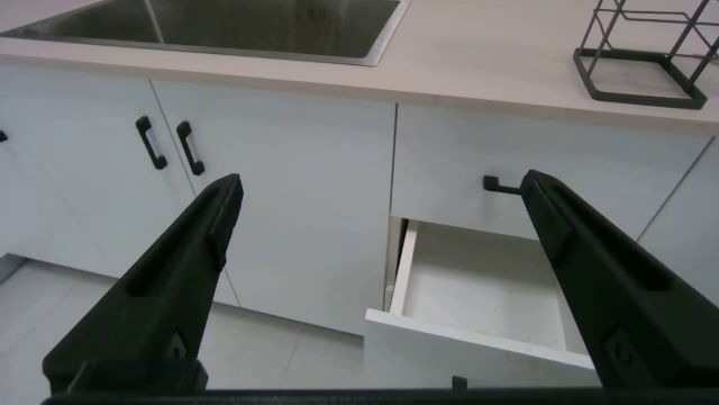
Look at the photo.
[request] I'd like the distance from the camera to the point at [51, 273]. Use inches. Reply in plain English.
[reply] The picture puts the point at [51, 273] at a depth of 45.3 inches.
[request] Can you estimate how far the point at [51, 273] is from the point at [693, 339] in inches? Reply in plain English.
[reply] Between the point at [693, 339] and the point at [51, 273], the distance is 58.8 inches.
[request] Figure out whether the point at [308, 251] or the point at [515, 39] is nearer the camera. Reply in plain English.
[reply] Of the two, the point at [515, 39] and the point at [308, 251], the one nearest the camera is the point at [515, 39].
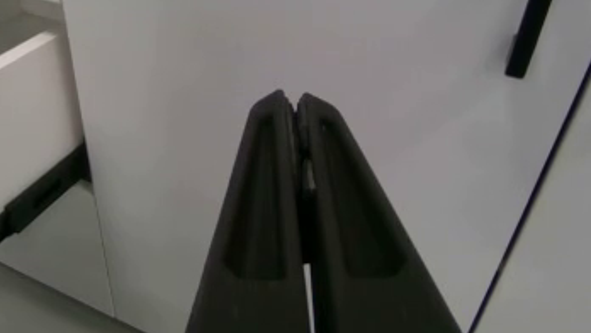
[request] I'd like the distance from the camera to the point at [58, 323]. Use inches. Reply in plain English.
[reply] The picture puts the point at [58, 323] at a depth of 31.0 inches.
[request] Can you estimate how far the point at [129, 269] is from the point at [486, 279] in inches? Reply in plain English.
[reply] Between the point at [486, 279] and the point at [129, 269], the distance is 15.4 inches.
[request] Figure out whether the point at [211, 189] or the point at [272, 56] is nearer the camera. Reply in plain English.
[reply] Of the two, the point at [272, 56] and the point at [211, 189], the one nearest the camera is the point at [272, 56].
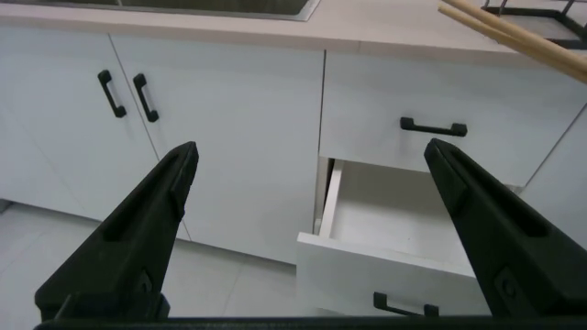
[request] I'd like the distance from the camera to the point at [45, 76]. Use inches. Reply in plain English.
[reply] The picture puts the point at [45, 76] at a depth of 24.9 inches.
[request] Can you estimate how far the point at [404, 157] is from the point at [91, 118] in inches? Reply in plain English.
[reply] Between the point at [91, 118] and the point at [404, 157], the distance is 26.7 inches.
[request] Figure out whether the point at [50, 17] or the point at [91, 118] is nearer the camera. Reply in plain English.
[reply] Of the two, the point at [91, 118] and the point at [50, 17], the one nearest the camera is the point at [50, 17].
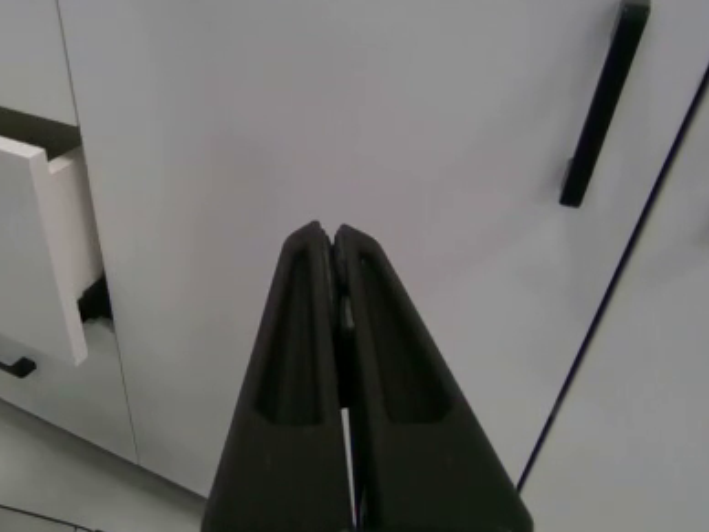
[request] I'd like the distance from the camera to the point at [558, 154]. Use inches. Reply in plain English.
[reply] The picture puts the point at [558, 154] at a depth of 13.6 inches.
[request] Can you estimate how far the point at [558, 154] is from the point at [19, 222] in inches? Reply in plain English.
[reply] Between the point at [19, 222] and the point at [558, 154], the distance is 16.0 inches.
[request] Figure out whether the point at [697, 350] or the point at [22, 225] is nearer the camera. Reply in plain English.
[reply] Of the two, the point at [22, 225] and the point at [697, 350], the one nearest the camera is the point at [697, 350].
